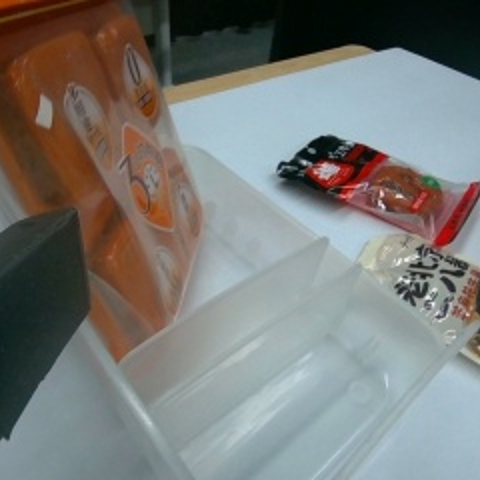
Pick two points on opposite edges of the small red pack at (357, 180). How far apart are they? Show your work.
True size ≈ 15.0 cm
Edges: (293, 160), (466, 216)
Apparent size = √((466 − 293)² + (216 − 160)²) = 182 px
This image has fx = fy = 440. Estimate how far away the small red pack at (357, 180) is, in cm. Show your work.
Distance = focal length × true size ÷ apparent size = 440 × 15.0 ÷ 182 = 36.3 cm
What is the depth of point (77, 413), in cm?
21.9
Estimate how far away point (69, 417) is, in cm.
21.7
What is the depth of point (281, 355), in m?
0.23
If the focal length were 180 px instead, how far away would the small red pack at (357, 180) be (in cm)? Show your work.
Distance = focal length × true size ÷ apparent size = 180 × 15.0 ÷ 182 = 14.8 cm
